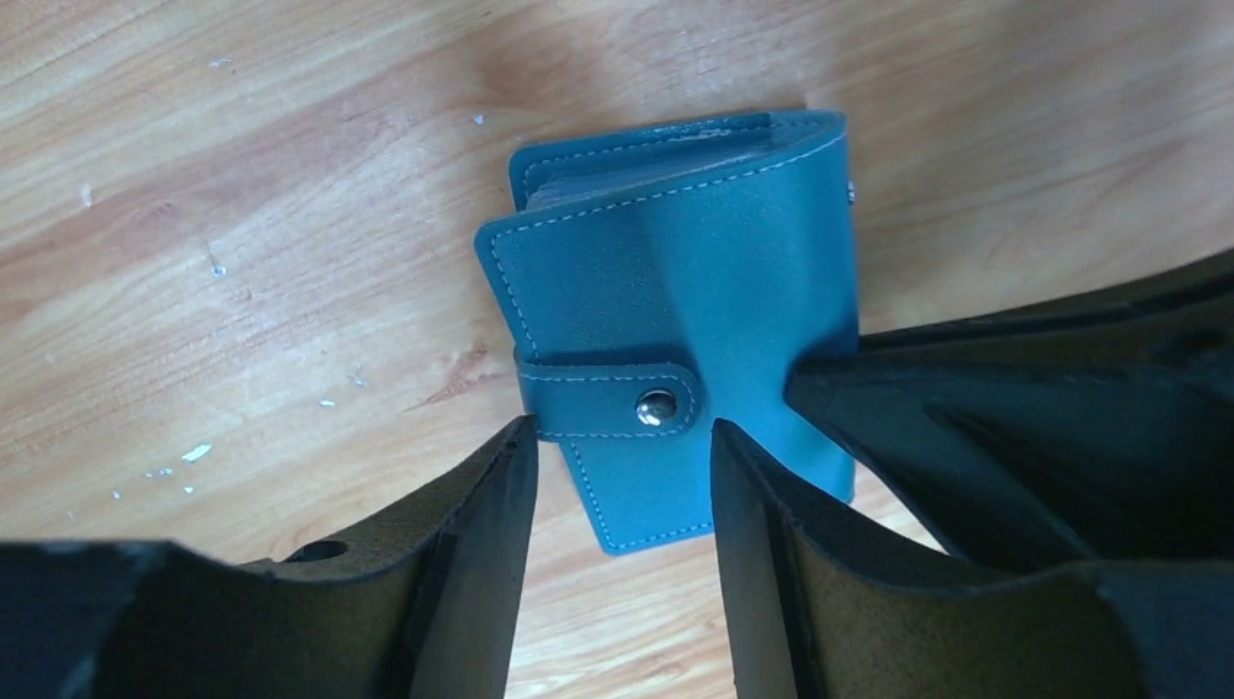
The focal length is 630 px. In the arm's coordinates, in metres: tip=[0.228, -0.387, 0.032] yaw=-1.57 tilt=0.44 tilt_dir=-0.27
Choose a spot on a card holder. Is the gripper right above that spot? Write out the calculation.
Card holder: at (670, 265)
Going straight down, the gripper lands at: (622, 429)
Error right in the image: about 0.010 m
Error up in the image: about 0.040 m
Image right, in the arm's axes = (cos(yaw), sin(yaw)) = (cos(-1.57), sin(-1.57)) = (0.001, -1.000)
Image up, in the arm's axes = (-sin(yaw), cos(yaw)) = (1.000, 0.001)
Move = error right * image right + error up * image up = 0.010 * (0.001, -1.000) + 0.040 * (1.000, 0.001) = (0.040, -0.010) m
Goal = tip + move = (0.228, -0.387) + (0.040, -0.010) = (0.268, -0.397) m
Length of the move = sqrt(0.040^2 + (-0.010)^2) = 0.041 m
Lined up (within 0.02 m)? 0.041 >= 0.02, so no
